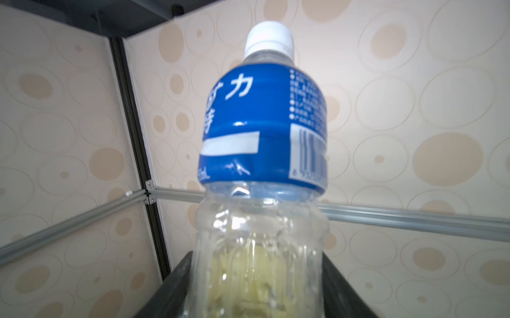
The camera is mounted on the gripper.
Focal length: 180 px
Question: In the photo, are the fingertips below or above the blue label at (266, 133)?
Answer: The fingertips appear below the blue label at (266, 133) in the photo.

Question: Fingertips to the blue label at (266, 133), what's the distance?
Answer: 0.067 meters away.

